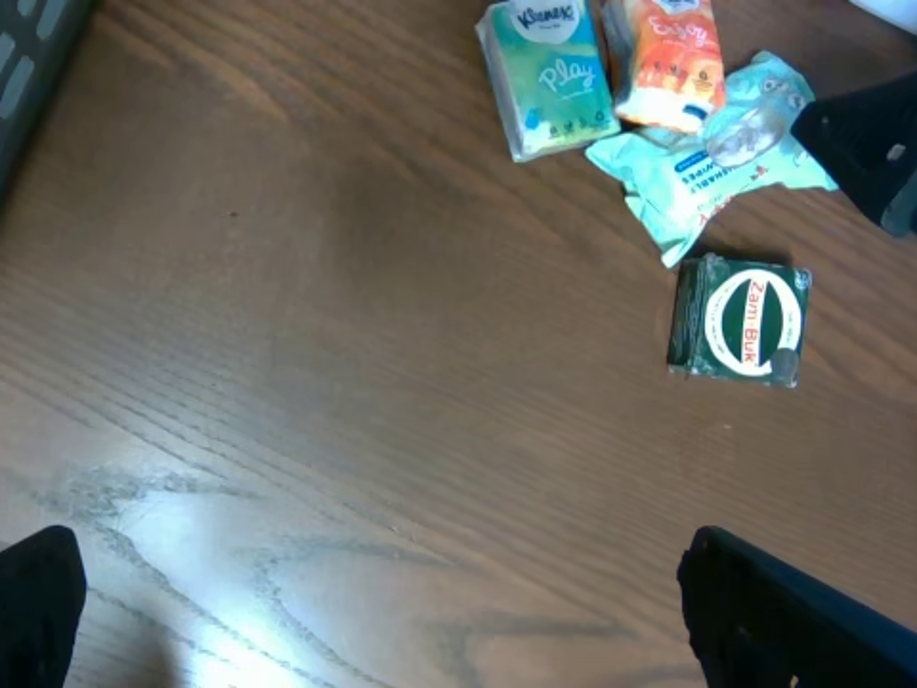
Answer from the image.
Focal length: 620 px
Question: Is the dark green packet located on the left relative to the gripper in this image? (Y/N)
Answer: N

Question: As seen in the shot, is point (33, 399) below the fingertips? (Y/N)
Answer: N.

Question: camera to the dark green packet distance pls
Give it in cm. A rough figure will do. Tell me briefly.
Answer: Depth: 32 cm.

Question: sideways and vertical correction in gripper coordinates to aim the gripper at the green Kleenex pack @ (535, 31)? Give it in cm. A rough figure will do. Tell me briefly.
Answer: Go 8 cm to the right and 8 cm up.

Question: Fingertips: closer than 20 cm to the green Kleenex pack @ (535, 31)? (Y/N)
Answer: N

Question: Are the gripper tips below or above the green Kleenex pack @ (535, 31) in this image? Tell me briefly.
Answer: In the image, the gripper tips are below the green Kleenex pack @ (535, 31).

